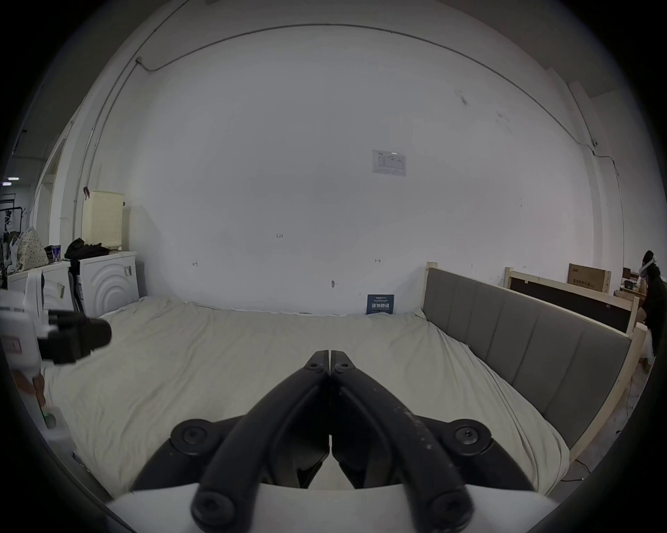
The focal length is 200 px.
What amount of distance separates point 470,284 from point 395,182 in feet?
2.554

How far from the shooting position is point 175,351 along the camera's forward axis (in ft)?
1.818

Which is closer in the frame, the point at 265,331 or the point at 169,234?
the point at 265,331

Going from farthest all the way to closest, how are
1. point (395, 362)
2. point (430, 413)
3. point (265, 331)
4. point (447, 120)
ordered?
point (447, 120) > point (265, 331) > point (395, 362) > point (430, 413)

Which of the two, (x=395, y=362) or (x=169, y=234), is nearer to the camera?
(x=395, y=362)

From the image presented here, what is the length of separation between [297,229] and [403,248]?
67.2 centimetres

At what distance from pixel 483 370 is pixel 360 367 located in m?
0.438

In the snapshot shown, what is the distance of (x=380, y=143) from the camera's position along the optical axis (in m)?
1.110

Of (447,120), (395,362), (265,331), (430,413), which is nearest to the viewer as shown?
(430,413)

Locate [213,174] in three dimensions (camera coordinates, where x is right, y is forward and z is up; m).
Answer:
(-0.824, 1.093, 0.639)

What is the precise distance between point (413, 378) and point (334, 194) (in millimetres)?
1039

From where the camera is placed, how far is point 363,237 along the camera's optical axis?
118.8 cm

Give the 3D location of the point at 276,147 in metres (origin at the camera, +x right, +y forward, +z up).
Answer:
(-0.371, 1.091, 0.775)

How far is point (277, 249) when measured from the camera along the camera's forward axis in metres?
1.179

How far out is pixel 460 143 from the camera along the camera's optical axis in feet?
3.643

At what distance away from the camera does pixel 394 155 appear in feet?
3.686

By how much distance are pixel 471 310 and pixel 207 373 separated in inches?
39.47

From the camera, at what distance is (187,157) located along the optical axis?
1.060 metres

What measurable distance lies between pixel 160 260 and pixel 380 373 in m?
1.671

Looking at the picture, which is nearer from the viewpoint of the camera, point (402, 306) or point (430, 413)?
point (430, 413)

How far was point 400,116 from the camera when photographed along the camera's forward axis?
3.544ft

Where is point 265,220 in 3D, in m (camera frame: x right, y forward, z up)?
(-0.419, 1.153, 0.291)

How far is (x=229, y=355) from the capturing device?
62.1 cm
